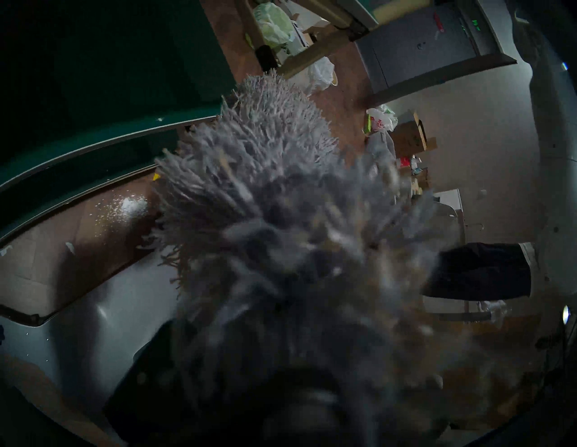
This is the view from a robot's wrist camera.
<question>Please report the distance between the lens and the spot at (105, 233). (Unit: inches)</question>
<answer>22.5 inches</answer>
<question>What's the range from the camera to the spot at (87, 242) in inches?</question>
<answer>20.9 inches</answer>
<question>How much distance separates the camera from the spot at (422, 87) in inches?</question>
<answer>103.7 inches</answer>
<question>What's the camera depth reading for the spot at (373, 129) in inches?</question>
<answer>105.4 inches</answer>
